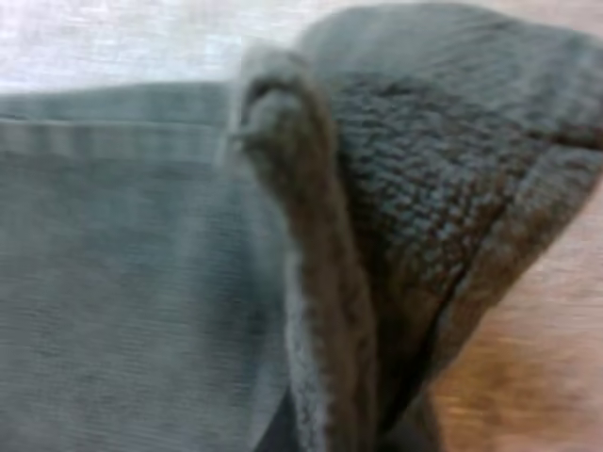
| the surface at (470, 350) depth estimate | 165 mm |
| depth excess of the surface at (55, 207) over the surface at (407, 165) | 46 mm |
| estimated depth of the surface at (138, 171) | 176 mm |
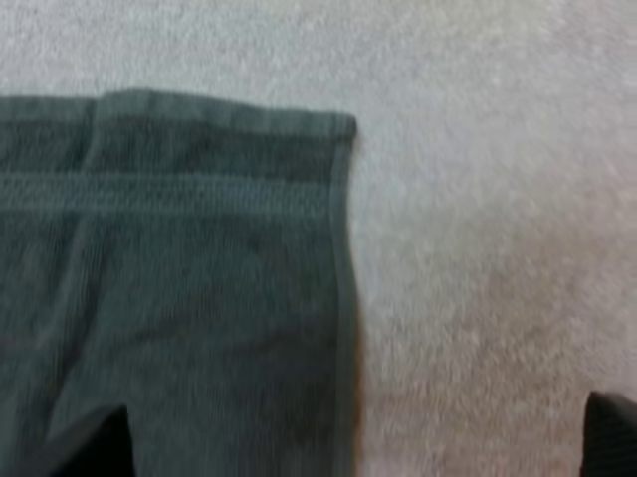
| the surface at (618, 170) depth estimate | 320 mm |
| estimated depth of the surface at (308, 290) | 301 mm |
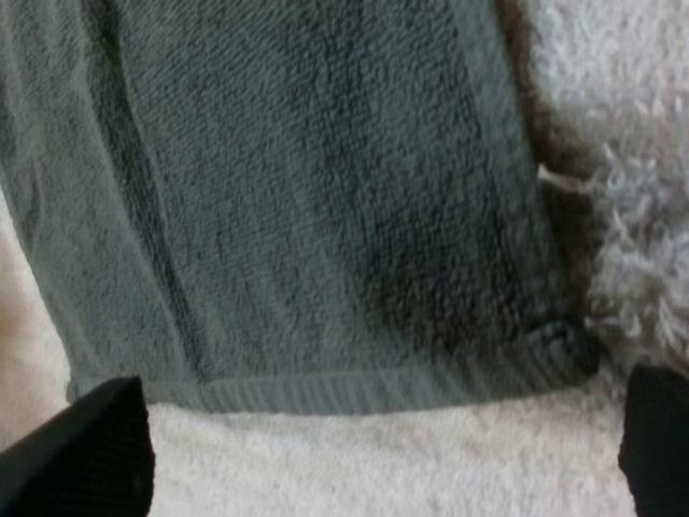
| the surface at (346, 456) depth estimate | 208 mm |
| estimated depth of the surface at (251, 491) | 254 mm |
